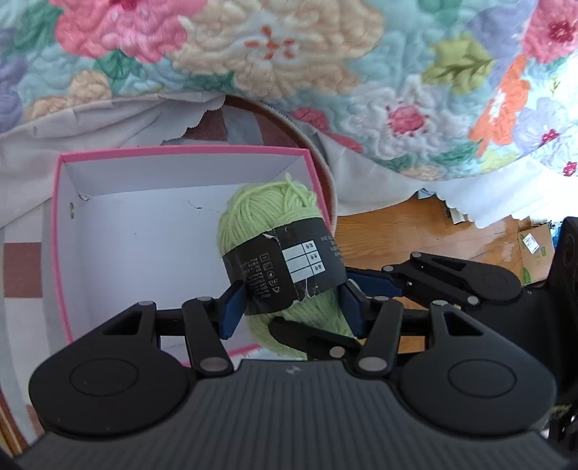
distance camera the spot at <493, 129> Roughly 11.3 inches.
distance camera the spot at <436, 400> Roughly 1.7 inches.
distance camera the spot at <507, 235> Roughly 47.0 inches.
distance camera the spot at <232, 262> Roughly 5.7 inches.
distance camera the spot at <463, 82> Roughly 7.1 inches.
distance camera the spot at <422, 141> Roughly 10.8 inches.
